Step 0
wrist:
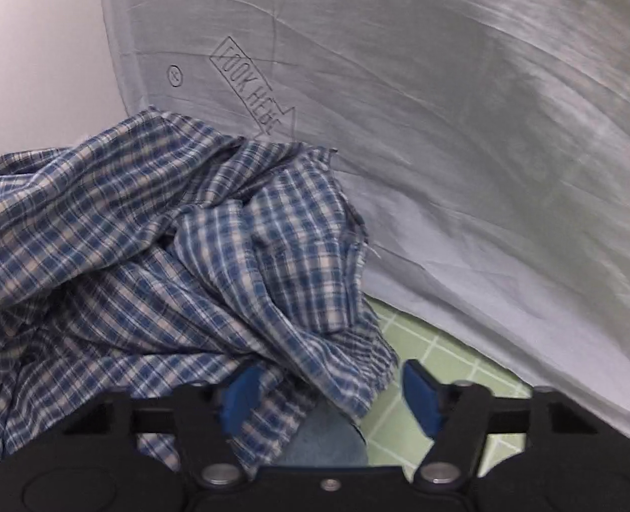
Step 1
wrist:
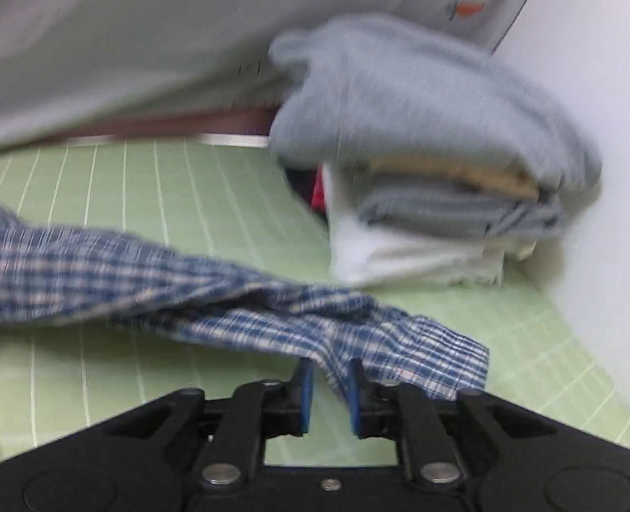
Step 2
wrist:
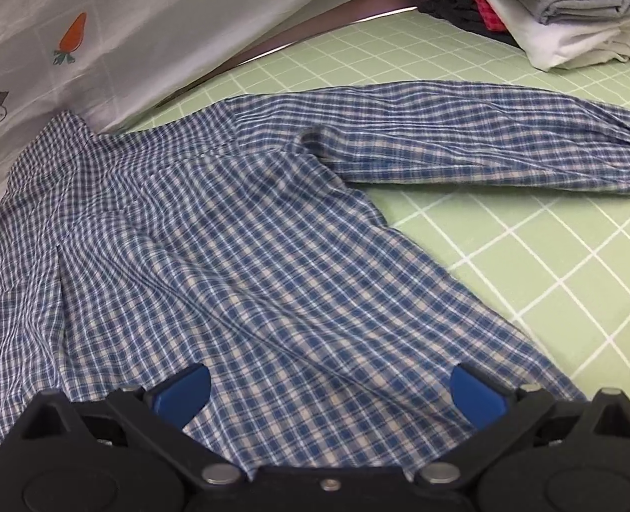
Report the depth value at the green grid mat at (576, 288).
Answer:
Roughly 7.1 inches.
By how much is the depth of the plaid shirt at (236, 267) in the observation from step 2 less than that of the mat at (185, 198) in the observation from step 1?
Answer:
5.2 inches.
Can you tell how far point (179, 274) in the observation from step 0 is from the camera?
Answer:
Roughly 7.2 inches.
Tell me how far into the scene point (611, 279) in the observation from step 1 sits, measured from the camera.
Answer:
Roughly 13.5 inches.
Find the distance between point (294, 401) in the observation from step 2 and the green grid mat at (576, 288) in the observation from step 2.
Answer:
Roughly 6.9 inches.
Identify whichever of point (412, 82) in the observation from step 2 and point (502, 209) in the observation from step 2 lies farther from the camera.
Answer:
Point (412, 82) in the observation from step 2.
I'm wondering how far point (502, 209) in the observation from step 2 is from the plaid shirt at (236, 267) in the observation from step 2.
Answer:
Roughly 7.1 inches.
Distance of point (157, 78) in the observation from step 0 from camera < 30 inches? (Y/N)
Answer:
Y.
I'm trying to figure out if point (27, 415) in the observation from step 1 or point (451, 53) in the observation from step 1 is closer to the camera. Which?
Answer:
Point (27, 415) in the observation from step 1.
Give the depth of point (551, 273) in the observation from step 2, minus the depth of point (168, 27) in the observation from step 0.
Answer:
-6.5 inches.
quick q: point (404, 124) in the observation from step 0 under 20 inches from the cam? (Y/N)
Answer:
Y.
